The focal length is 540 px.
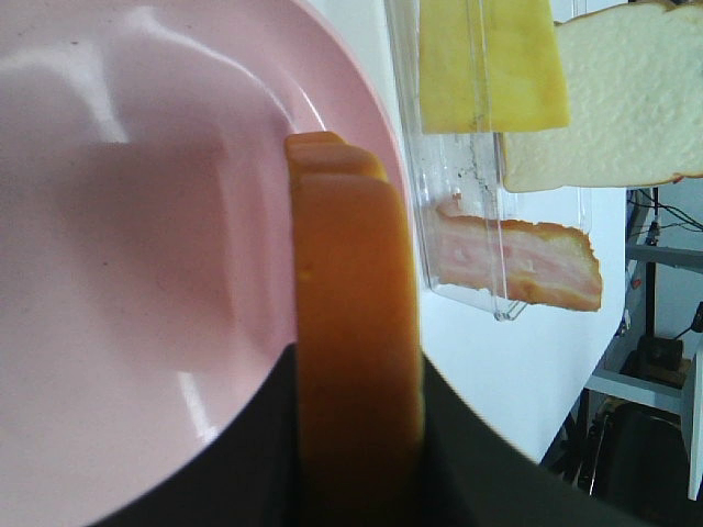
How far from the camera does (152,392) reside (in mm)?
183

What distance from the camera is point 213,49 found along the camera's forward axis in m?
0.182

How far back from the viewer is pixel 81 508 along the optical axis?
0.554ft

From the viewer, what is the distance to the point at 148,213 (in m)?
0.176

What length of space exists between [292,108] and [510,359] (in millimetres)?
303

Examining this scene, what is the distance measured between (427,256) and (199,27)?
18.4 centimetres

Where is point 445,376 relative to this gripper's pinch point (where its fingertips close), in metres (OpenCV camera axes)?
(0.062, 0.057, 0.231)

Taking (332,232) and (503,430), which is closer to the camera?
(332,232)

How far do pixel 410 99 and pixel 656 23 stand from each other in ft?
0.452

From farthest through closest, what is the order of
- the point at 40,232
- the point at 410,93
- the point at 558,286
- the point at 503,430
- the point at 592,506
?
the point at 503,430 → the point at 410,93 → the point at 558,286 → the point at 40,232 → the point at 592,506

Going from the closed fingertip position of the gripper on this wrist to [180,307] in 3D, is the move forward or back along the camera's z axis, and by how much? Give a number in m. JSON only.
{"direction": "forward", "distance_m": 0.068}

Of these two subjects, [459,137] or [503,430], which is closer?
[459,137]

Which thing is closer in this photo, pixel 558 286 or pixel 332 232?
pixel 332 232

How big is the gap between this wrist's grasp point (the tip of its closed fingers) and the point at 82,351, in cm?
9.1

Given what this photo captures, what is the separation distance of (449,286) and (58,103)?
220 mm

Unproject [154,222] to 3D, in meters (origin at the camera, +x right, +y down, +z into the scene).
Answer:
(-0.064, -0.006, 0.178)

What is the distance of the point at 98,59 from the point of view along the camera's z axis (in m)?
0.157

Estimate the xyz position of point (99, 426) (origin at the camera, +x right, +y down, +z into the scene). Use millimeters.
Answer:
(-78, 58, 171)

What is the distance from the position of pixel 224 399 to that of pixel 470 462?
0.496ft

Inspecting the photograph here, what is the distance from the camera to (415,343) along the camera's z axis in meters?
0.082

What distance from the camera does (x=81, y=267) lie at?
0.162 m

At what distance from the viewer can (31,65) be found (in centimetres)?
14.3

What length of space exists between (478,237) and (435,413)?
0.658 feet

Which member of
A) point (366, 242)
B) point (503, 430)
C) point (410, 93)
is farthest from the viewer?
point (503, 430)

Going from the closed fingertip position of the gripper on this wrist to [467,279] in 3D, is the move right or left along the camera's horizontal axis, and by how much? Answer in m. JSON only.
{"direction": "right", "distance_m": 0.064}

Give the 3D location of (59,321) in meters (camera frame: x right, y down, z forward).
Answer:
(-0.084, 0.024, 0.158)

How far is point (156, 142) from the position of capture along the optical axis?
0.574 feet
